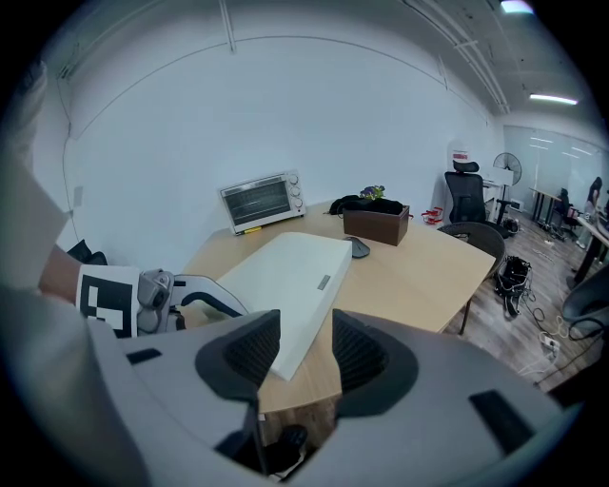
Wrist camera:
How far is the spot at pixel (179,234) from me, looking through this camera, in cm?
87.2 cm
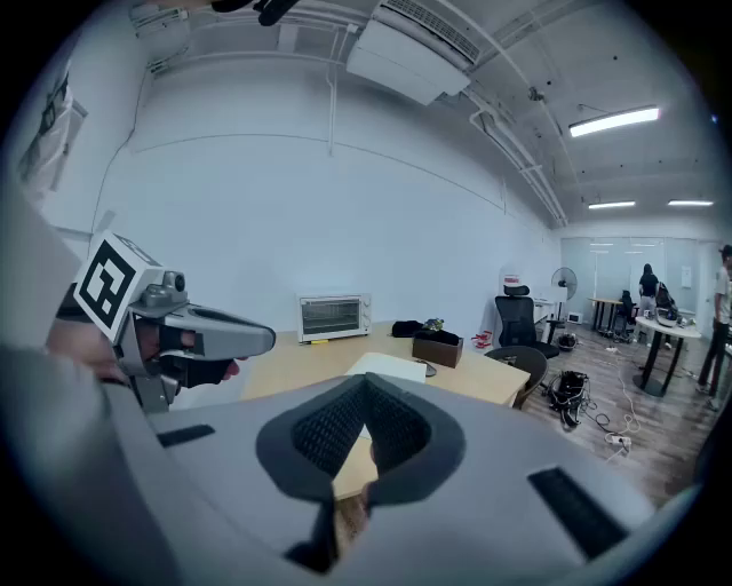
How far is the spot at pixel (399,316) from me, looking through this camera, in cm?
143.0 cm
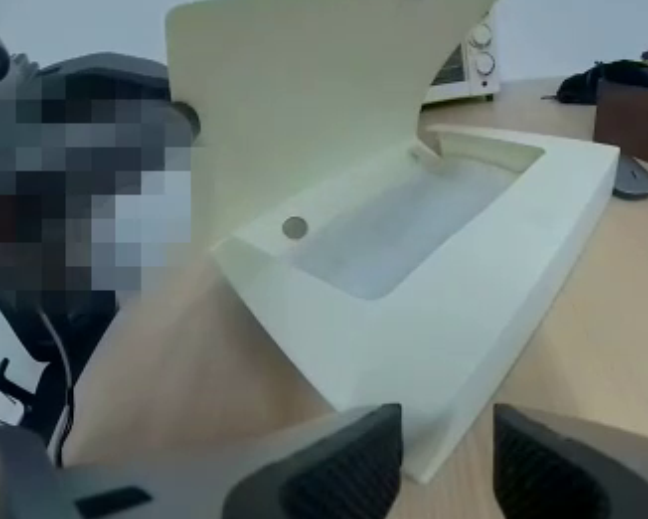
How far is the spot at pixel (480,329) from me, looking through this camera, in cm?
12.2 cm
